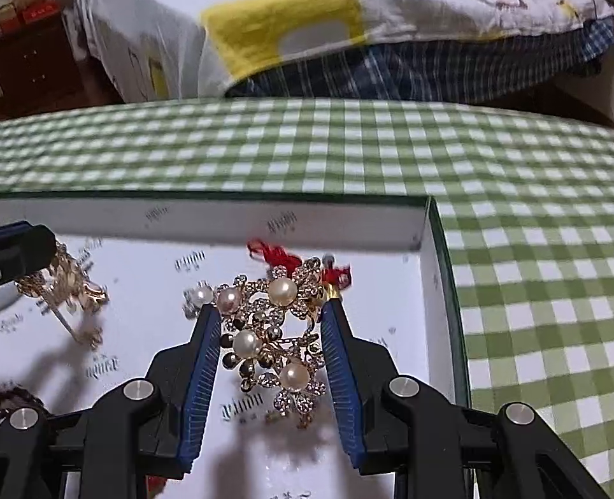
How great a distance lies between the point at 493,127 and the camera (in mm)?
331

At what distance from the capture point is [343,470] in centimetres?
13.4

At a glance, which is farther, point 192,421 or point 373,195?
point 373,195

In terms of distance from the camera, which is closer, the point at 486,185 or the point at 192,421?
the point at 192,421

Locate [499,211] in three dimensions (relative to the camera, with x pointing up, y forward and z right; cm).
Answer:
(2.3, 23.6, 12.8)

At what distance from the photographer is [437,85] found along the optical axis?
23.84 inches

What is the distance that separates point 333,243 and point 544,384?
13.3cm

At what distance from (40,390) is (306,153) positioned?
9.99 inches

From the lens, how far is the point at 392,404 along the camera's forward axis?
7.7 cm

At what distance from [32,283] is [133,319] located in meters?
0.057

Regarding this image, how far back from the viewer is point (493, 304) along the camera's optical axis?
185mm

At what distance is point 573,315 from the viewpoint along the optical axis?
172 mm

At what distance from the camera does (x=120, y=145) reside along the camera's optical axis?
1.130ft

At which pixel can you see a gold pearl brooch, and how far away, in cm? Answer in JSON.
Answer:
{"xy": [272, 333], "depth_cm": 12.8}

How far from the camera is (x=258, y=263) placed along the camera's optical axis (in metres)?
0.208

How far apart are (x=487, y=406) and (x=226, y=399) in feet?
0.371

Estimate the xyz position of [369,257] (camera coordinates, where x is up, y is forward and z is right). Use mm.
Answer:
(-4, 206, 33)

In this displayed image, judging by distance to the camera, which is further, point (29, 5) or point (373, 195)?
point (29, 5)

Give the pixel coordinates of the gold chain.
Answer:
(69, 295)
